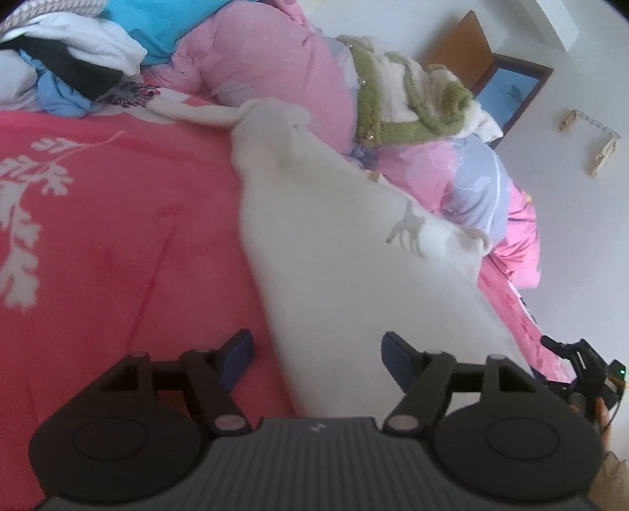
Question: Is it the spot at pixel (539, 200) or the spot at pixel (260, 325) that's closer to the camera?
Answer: The spot at pixel (260, 325).

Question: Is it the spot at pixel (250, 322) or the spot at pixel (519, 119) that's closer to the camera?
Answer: The spot at pixel (250, 322).

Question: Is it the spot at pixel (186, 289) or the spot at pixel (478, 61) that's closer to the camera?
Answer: The spot at pixel (186, 289).

